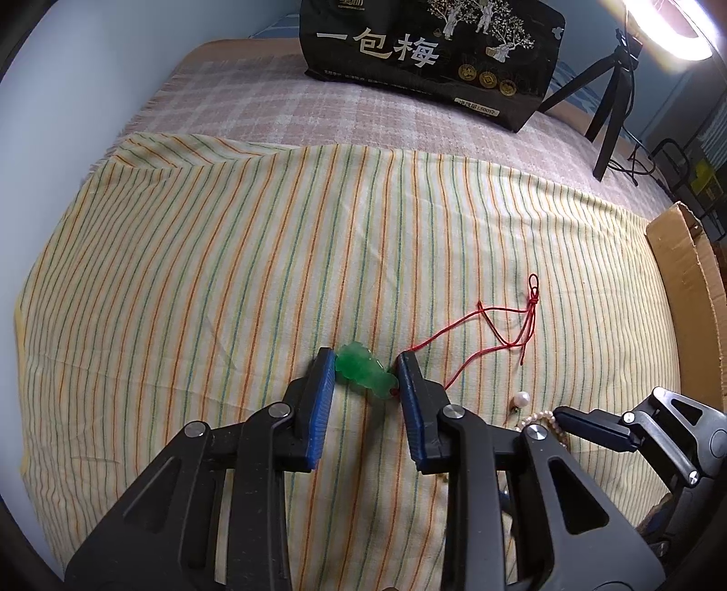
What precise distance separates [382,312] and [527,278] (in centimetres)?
9.4

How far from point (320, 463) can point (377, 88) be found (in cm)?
28.7

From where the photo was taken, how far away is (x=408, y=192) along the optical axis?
0.163 meters

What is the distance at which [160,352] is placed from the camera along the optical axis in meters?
0.109

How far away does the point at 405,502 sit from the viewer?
0.099 metres

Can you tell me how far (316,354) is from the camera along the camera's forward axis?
4.75 inches

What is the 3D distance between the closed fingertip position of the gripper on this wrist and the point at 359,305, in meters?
0.026

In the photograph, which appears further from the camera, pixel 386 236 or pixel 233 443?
pixel 386 236

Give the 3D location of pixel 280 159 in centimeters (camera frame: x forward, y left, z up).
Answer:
(15.8, 5.3, 8.0)

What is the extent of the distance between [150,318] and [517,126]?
33.8cm

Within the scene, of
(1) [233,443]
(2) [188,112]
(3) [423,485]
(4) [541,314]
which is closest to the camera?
(1) [233,443]

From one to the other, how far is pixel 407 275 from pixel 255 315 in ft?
0.253

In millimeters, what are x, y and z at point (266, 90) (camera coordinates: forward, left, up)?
(204, 91, 184)

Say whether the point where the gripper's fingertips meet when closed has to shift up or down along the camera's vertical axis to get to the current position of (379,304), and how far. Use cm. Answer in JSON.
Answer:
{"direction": "up", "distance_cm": 2.6}

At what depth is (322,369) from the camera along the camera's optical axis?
0.104 meters

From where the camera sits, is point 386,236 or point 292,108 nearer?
point 386,236

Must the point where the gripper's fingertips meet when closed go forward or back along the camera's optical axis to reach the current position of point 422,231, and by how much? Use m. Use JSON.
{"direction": "forward", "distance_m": 0.022}

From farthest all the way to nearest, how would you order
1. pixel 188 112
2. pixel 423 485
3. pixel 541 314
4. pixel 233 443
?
1. pixel 188 112
2. pixel 541 314
3. pixel 423 485
4. pixel 233 443

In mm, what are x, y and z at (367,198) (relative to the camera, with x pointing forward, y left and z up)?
(157, -2, 51)

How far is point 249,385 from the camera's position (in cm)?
11.1

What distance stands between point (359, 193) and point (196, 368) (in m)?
0.128

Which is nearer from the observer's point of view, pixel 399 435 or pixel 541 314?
pixel 399 435

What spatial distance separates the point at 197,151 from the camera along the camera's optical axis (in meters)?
0.159

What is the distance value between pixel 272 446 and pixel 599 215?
0.296 m

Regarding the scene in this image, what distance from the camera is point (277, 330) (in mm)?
122

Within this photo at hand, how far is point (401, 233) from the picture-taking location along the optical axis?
151 mm

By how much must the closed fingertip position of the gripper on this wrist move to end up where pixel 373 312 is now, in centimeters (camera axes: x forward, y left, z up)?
(0.1, -0.5, 2.3)
